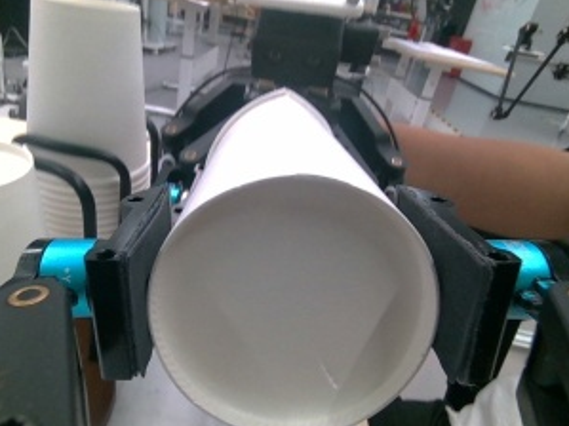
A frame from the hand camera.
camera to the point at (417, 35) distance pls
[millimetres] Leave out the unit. 3626
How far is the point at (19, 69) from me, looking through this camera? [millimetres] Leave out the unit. 2739
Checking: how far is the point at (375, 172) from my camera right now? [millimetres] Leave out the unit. 193
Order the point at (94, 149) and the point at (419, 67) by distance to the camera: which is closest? point at (94, 149)
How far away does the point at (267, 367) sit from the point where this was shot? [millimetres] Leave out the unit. 83
